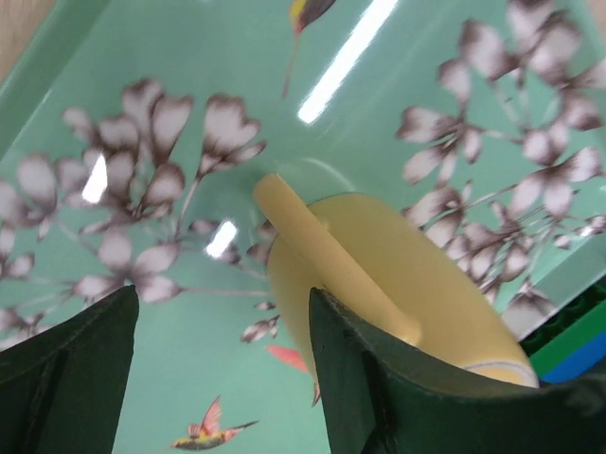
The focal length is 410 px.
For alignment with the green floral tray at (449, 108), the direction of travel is right.
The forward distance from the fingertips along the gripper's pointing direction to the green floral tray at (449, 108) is 9.1 cm.
